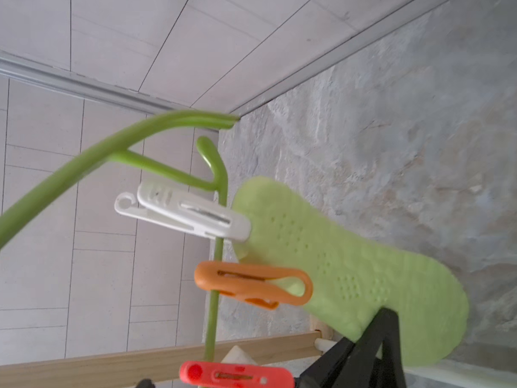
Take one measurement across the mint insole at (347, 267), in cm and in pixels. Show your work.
Actual size ≈ 5.8 cm
Edge pixels: (322, 319), (362, 238)
Size in pixels = √((362 - 322)² + (319 - 238)²) = 90 px
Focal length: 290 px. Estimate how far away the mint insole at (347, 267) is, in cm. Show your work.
Distance = focal length × actual size / size in pixels = 290 × 5.8 / 90 = 18.7 cm
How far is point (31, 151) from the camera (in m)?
0.585
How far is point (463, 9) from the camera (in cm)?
26.4
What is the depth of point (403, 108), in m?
0.308
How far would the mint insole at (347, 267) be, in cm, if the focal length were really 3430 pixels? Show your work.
Distance = focal length × actual size / size in pixels = 3430 × 5.8 / 90 = 221.0 cm
